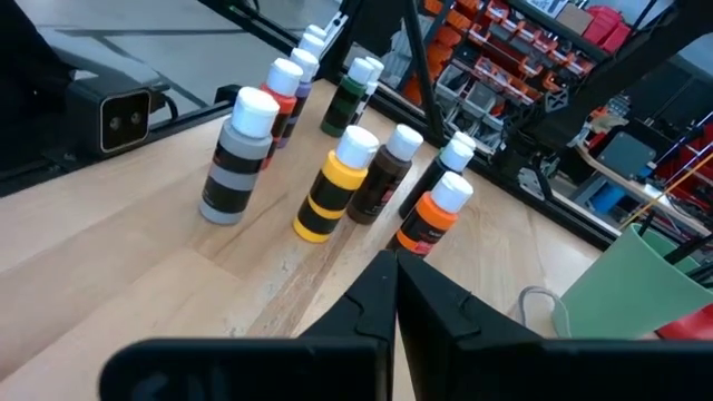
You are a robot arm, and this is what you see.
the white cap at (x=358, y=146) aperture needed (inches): 1.0
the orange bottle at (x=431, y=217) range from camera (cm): 28.4
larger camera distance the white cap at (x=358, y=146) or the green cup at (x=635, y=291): green cup
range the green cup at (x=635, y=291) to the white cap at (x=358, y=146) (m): 0.274
